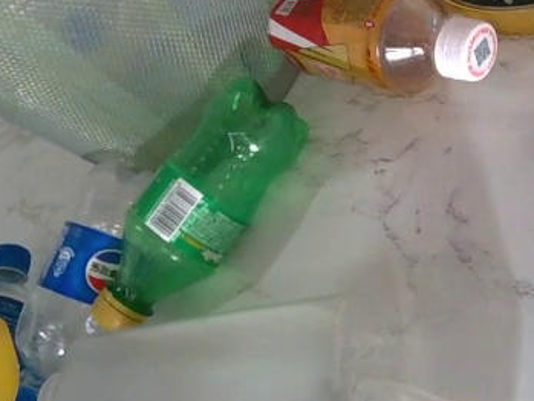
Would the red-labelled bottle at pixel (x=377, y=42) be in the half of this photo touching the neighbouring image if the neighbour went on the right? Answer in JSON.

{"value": "yes"}

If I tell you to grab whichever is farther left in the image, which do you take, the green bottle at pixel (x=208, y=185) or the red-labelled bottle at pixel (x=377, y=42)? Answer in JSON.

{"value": "the green bottle"}

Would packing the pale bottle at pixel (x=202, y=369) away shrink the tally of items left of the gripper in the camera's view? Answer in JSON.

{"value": "yes"}

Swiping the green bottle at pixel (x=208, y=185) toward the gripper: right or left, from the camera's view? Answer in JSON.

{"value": "right"}

